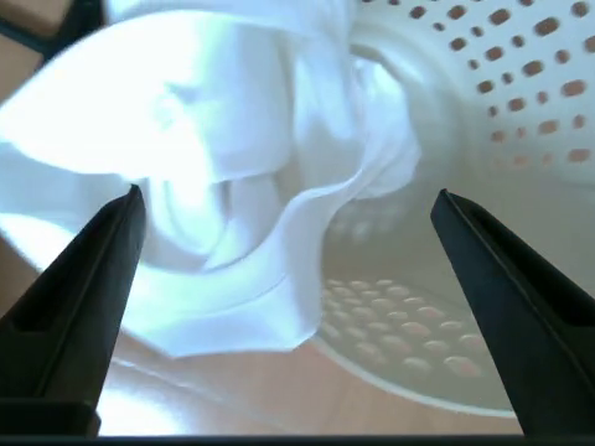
**Question:** So how far away from us is the spot at x=365, y=216 in this picture, in cm? Round it.
**Answer:** 56 centimeters

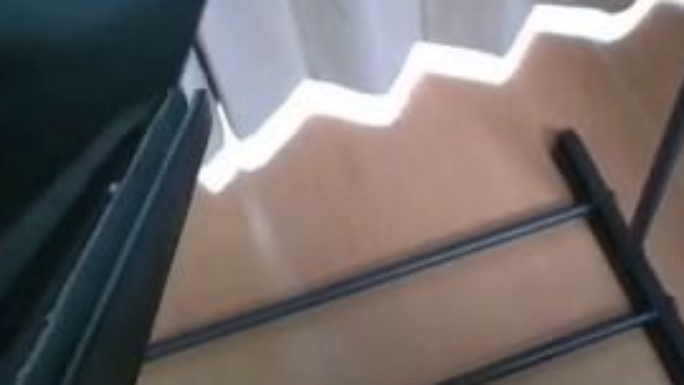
**Question:** So how far away from us is the spot at x=396, y=170 in this picture, in cm? Round it.
**Answer:** 117 centimeters

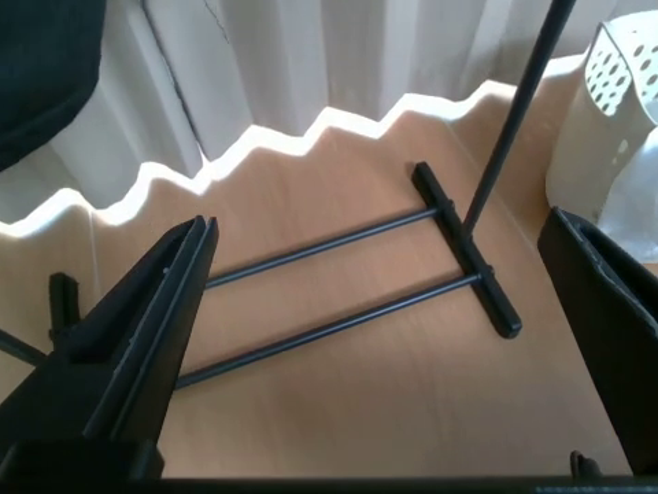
**Question:** So how far away from us is the spot at x=217, y=382 in this picture, in cm? Round it.
**Answer:** 79 centimeters

